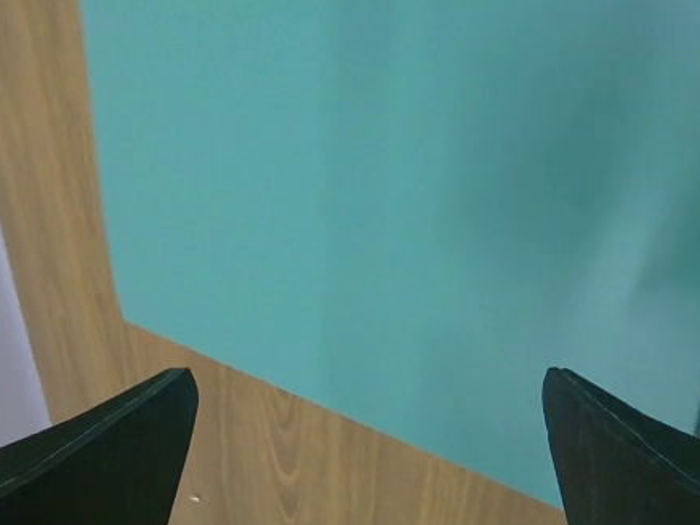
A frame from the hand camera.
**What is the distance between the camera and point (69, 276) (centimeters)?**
45.8 cm

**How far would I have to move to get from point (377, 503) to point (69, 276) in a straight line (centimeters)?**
27.9 cm

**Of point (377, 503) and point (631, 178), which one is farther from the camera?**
point (377, 503)

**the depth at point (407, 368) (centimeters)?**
27.0 cm

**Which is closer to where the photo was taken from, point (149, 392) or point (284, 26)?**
point (149, 392)

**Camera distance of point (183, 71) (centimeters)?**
30.0 cm

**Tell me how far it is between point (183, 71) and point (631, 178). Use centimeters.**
20.8 cm

